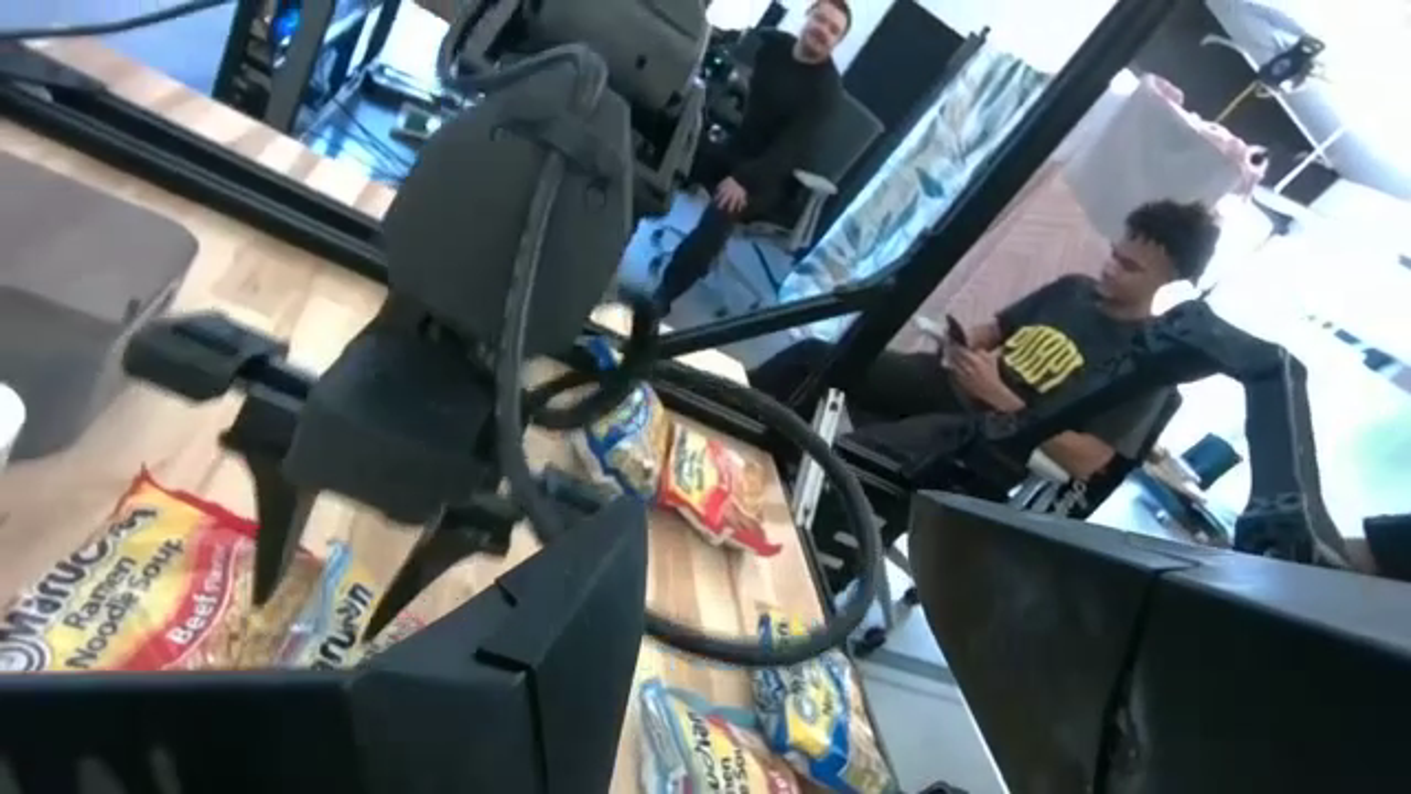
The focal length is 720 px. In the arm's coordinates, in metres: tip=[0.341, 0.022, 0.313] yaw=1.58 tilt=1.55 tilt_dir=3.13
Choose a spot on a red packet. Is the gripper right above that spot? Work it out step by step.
Red packet: at (122, 596)
Where the gripper would land: below the picture
Gap right in the picture ≈ -0.150 m
Gap up in the picture ≈ 0.154 m
Picture right, in the arm's axes = (cos(yaw), sin(yaw)) = (cos(1.58), sin(1.58)) = (-0.009, 1.000)
Picture up, in the arm's axes = (-sin(yaw), cos(yaw)) = (-1.000, -0.009)
Move = gap right × picture right + gap up × picture up = -0.150 × (-0.009, 1.000) + 0.154 × (-1.000, -0.009) = (-0.153, -0.151) m
Goal = tip + move = (0.341, 0.022) + (-0.153, -0.151) = (0.188, -0.129) m
Length of the move = √((-0.153)² + (-0.151)²) = 0.215 m
Lined up (within 0.02 m)? 0.215 ≥ 0.02, so no
